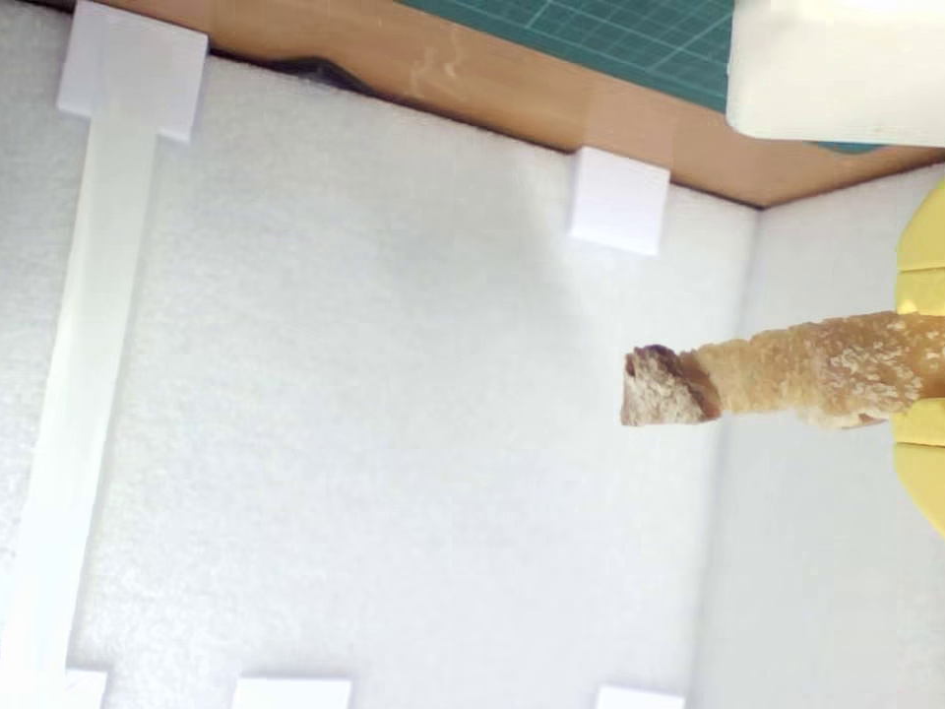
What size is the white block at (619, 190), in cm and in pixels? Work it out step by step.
Real span ≈ 6.6 cm
Edges: (607, 245), (627, 157)
Span in pixels = √((627 − 607)² + (245 − 157)²) = 90 px
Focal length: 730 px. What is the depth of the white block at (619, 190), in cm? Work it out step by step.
Depth = focal length × real span ÷ span in pixels = 730 × 6.6 ÷ 90 = 53.5 cm
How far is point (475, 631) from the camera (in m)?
0.531
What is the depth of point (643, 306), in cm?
56.7
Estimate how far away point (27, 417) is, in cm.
43.1
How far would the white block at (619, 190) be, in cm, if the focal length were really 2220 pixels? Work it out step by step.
Depth = focal length × real span ÷ span in pixels = 2220 × 6.6 ÷ 90 = 162.8 cm
